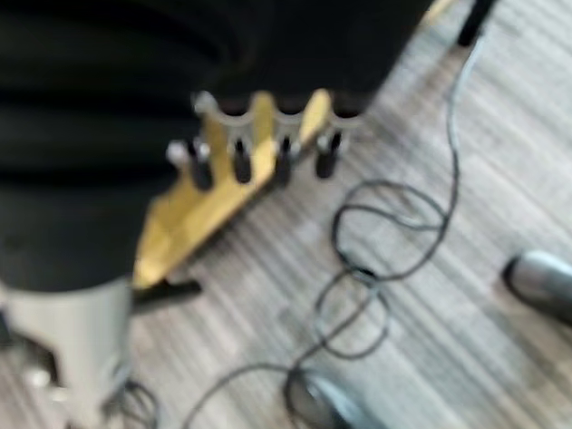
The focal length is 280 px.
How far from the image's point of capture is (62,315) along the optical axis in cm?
8.0

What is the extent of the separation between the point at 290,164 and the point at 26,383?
0.69m

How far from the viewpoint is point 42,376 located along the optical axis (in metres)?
0.09

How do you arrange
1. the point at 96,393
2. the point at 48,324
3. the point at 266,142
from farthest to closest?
the point at 266,142
the point at 96,393
the point at 48,324

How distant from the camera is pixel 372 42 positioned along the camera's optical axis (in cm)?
7.5

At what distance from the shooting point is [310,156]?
485 mm

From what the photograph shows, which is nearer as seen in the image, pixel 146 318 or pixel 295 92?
pixel 295 92

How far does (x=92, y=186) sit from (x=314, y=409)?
448 mm

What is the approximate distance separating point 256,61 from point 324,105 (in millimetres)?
298

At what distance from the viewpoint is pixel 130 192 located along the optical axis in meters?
0.06

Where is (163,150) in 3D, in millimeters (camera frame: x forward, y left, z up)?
(65, 28, 15)

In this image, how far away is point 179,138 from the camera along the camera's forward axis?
66 mm

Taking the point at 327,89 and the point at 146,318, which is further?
the point at 146,318

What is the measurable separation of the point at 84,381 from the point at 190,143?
0.332ft

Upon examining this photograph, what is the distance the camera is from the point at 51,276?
7.2cm

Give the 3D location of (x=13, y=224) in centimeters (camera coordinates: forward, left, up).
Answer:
(6.0, 6.0, -0.2)

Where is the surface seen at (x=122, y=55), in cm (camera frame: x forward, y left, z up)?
(5.0, 2.8, 2.7)

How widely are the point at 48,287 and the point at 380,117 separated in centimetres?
48.8

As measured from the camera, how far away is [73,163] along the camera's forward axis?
0.06 metres

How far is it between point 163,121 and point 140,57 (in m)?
0.01

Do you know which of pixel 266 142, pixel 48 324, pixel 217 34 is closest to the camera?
pixel 217 34

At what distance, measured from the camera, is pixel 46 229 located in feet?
0.20

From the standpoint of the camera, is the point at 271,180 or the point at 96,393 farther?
the point at 271,180
